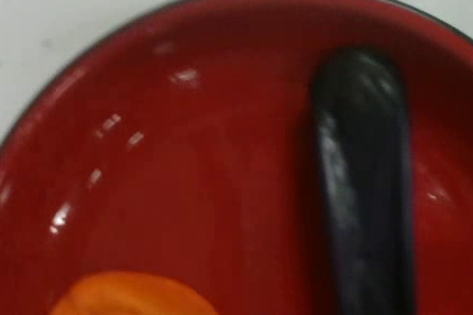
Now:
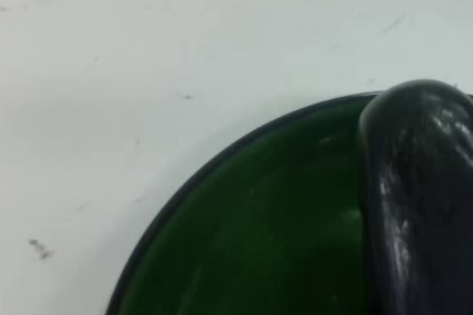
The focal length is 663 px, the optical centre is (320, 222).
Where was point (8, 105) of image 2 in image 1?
out of view
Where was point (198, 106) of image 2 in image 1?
out of view
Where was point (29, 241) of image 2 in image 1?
out of view
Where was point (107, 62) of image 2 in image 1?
out of view
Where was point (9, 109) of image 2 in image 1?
out of view
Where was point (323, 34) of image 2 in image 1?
out of view
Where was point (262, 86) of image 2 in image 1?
out of view
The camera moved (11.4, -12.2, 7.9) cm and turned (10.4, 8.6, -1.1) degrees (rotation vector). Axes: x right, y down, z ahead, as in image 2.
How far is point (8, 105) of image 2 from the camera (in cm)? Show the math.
Match in image 1: out of view, so can't triangulate
Depth by eye: about 28.2 cm
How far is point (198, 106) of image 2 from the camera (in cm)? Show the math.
Match in image 1: out of view, so can't triangulate
Depth by eye: about 28.6 cm
